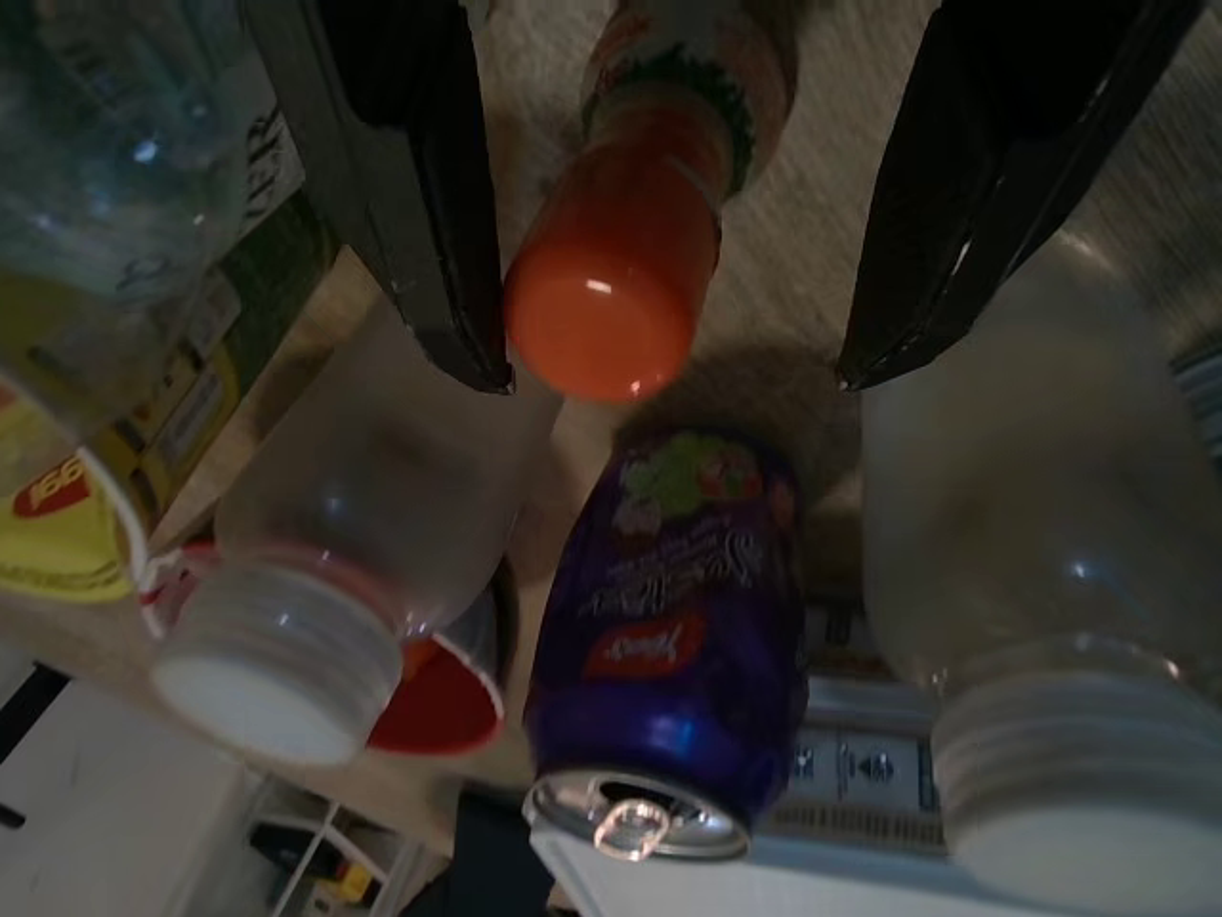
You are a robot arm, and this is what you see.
Depth to the purple can, please. Answer in inches. 6.1 inches.
Not the length, the width: how wide is the purple can, in inches? 2.5 inches.
How wide does the hand have to open to take the white cap near (x=277, y=663), in inches? 1.4 inches.
